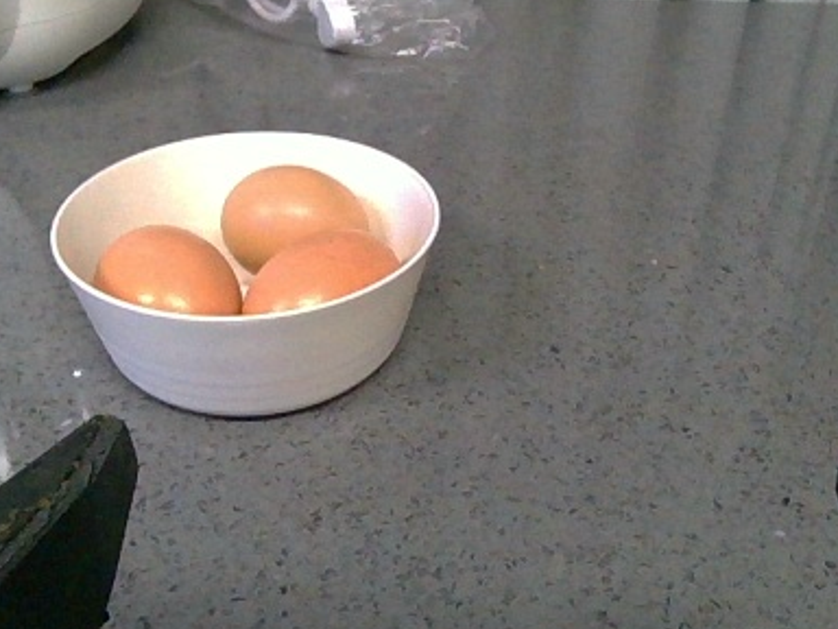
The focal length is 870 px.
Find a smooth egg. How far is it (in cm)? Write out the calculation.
Location: (160, 265)
Opposite edges: (103, 255), (236, 282)
Size in the image = √((236 − 103)² + (282 − 255)²) = 136 px
Physical size ≈ 4.1 cm
Distance from the camera = focal length × physical size ÷ size in the image = 870 × 4.1 ÷ 136 = 26.2 cm
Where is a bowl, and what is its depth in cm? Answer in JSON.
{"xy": [241, 363], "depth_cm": 23.4}
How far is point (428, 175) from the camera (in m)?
0.404
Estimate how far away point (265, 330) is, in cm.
22.5
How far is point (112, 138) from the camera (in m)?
0.433
